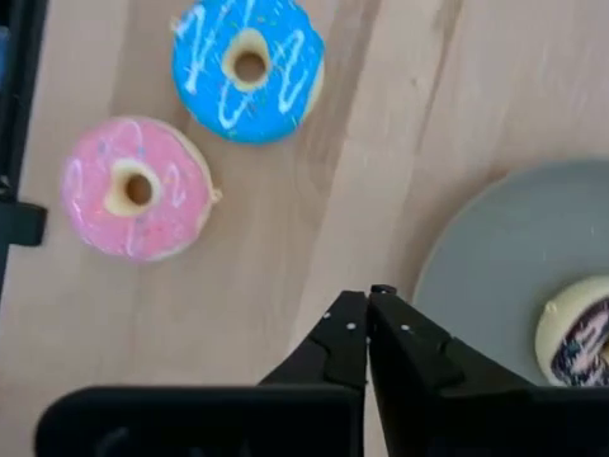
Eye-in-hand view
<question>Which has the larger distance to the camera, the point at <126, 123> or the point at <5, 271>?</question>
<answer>point at <5, 271></answer>
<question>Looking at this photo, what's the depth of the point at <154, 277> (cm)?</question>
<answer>27</answer>
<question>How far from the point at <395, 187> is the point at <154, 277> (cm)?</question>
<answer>16</answer>
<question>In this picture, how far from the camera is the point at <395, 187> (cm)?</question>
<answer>25</answer>
